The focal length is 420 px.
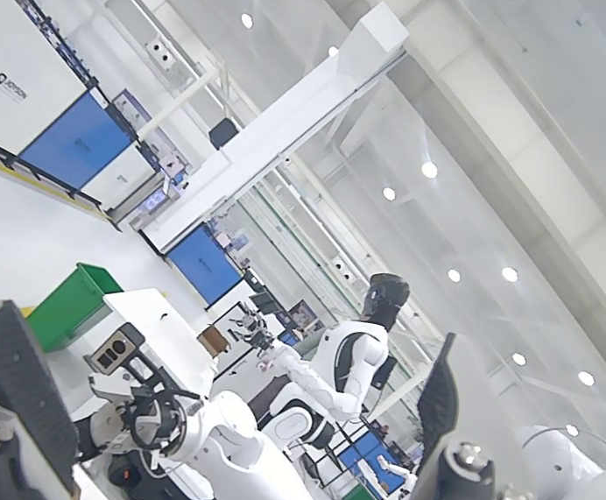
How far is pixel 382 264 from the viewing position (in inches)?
300.65

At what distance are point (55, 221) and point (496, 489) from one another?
13.908 ft

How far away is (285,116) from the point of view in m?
5.93

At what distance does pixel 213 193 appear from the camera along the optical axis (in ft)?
19.58

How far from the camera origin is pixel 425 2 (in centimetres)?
535.1

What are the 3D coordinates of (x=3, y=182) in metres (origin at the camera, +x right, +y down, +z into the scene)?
(-2.444, -0.594, 3.174)

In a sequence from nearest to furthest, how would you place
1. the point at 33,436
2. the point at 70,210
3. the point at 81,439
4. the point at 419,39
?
the point at 33,436 < the point at 81,439 < the point at 70,210 < the point at 419,39

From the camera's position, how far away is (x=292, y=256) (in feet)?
24.45

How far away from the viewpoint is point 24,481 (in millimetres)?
61

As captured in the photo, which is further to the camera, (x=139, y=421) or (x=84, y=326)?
(x=84, y=326)

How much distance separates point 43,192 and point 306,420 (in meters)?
3.60

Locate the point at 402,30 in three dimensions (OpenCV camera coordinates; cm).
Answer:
(107.5, -243.3, 522.8)

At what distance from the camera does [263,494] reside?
484 mm

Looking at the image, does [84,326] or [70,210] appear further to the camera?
[70,210]

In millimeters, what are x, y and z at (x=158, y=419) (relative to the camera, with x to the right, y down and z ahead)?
(-155, 184, 422)

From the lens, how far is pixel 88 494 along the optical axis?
573 millimetres

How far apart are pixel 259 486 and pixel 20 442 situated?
0.49 metres

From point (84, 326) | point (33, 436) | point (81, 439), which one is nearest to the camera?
point (33, 436)

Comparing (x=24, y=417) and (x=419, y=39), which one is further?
(x=419, y=39)

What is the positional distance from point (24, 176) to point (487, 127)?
16.915ft

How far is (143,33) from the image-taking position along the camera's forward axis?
20.593 feet

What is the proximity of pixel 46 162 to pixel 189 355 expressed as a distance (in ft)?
10.29

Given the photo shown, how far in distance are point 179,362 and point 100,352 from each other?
124.6cm
